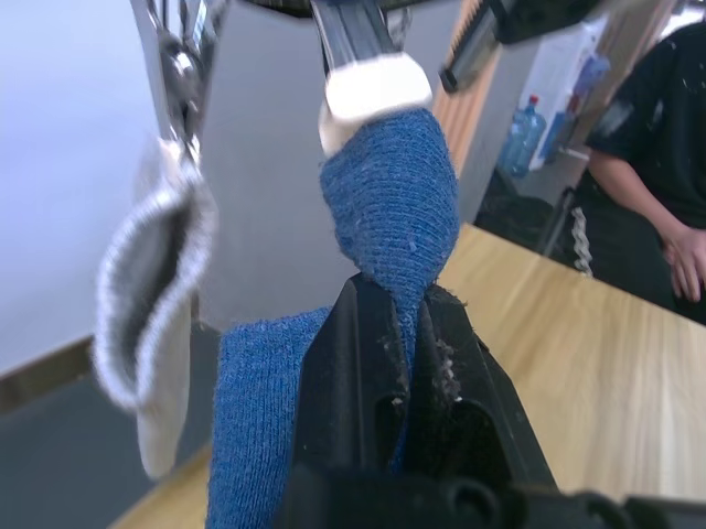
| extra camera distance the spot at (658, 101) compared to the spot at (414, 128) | 31 inches |
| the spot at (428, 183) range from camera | 3 inches |
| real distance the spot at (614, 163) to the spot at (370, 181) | 40 inches |
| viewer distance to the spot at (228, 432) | 4 inches |
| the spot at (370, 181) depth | 4 inches |
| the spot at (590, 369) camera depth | 14 inches |
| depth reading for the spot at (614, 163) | 36 inches |
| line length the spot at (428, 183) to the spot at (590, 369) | 14 inches |
